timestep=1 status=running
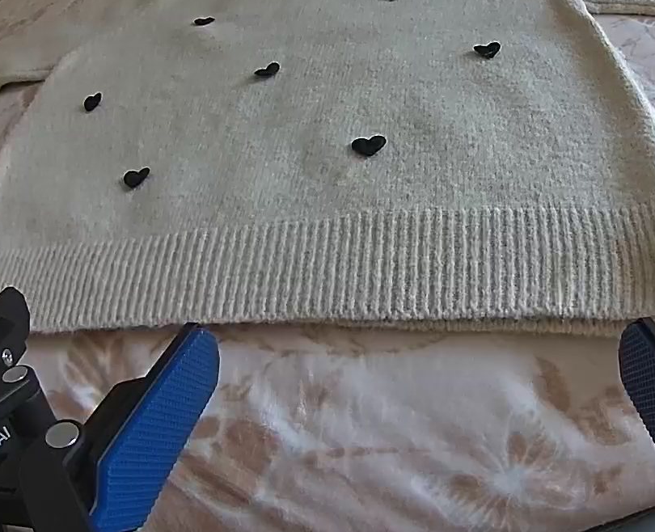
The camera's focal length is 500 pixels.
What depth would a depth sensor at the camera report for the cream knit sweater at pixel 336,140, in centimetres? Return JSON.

{"result_cm": 29.5}

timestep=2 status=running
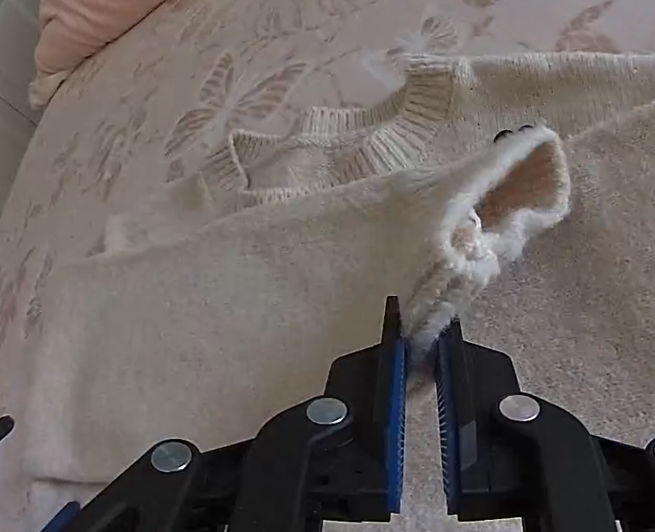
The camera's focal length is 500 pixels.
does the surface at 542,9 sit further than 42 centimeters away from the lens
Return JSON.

{"result": false}

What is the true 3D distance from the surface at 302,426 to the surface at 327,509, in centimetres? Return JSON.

{"result_cm": 1.5}

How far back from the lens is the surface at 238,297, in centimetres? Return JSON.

{"result_cm": 24.4}

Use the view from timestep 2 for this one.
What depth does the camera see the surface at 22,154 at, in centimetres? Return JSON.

{"result_cm": 132.0}

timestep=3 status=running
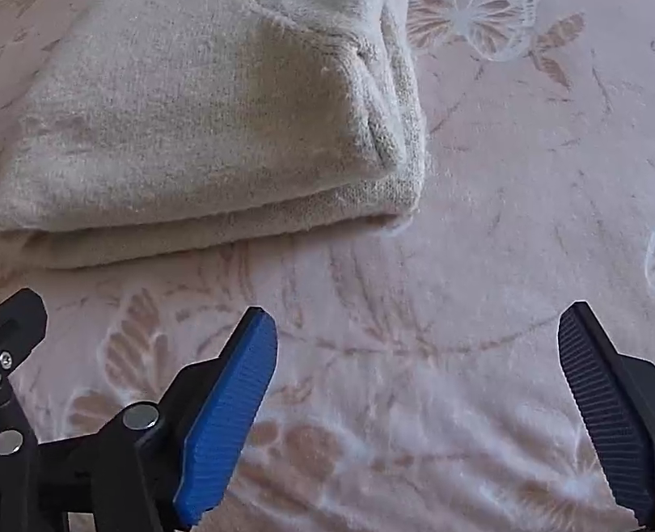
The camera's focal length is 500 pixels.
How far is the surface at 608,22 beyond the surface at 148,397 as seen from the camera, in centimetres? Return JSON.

{"result_cm": 5.2}

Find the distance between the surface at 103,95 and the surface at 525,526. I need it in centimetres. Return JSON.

{"result_cm": 29.5}

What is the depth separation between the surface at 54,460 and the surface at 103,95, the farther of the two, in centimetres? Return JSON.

{"result_cm": 16.7}

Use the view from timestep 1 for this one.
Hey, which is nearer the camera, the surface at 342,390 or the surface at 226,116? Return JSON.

{"result": "surface at 342,390"}

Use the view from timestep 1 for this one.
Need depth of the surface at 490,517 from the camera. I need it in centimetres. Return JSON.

{"result_cm": 18.7}

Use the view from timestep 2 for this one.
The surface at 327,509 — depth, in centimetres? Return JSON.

{"result_cm": 7.4}

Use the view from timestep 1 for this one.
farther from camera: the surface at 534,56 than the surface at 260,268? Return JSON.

{"result": true}

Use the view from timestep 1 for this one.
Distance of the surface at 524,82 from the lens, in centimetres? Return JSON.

{"result_cm": 29.6}

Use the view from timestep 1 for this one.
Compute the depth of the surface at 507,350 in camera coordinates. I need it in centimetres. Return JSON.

{"result_cm": 21.3}

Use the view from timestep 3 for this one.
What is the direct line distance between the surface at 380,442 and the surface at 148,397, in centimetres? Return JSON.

{"result_cm": 11.2}

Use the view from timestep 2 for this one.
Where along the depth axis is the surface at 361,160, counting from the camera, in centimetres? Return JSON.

{"result_cm": 24.2}

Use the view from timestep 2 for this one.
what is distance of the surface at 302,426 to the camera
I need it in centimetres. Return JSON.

{"result_cm": 8.1}

